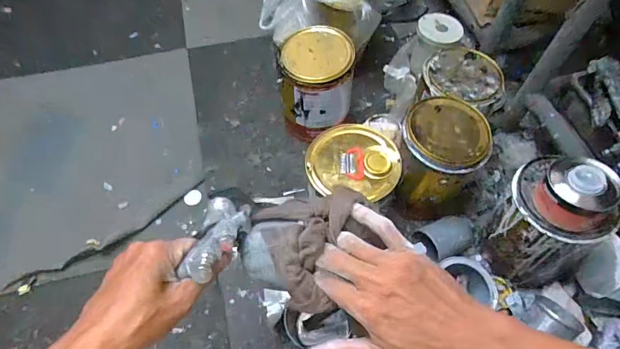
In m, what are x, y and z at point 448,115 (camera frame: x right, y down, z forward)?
(0.260, -0.110, 0.724)

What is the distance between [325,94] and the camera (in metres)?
0.795

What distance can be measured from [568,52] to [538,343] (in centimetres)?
68.0

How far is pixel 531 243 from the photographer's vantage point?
64.7cm

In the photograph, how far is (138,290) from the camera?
31.2 cm

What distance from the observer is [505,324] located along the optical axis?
29.4 centimetres

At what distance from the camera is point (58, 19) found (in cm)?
119.1

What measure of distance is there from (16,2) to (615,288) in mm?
1669

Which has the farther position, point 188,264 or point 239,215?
point 239,215

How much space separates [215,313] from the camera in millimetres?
734

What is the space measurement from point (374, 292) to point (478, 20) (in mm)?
870

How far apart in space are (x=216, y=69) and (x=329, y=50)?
398 mm

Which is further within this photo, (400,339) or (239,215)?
(239,215)

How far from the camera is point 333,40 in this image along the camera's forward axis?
2.656 ft

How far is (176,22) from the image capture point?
1.167 meters

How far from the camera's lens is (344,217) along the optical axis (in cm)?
34.7

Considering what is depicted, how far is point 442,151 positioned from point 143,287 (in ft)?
1.778

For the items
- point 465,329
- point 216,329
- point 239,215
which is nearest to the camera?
point 465,329

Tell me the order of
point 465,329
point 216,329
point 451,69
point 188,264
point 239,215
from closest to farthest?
1. point 465,329
2. point 188,264
3. point 239,215
4. point 216,329
5. point 451,69

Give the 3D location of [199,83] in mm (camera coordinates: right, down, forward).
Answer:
(-298, -244, 1036)

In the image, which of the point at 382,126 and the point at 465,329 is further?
the point at 382,126

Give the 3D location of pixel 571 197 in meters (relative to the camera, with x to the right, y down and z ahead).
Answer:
(0.411, 0.035, 0.604)

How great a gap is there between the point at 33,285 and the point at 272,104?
0.639 meters
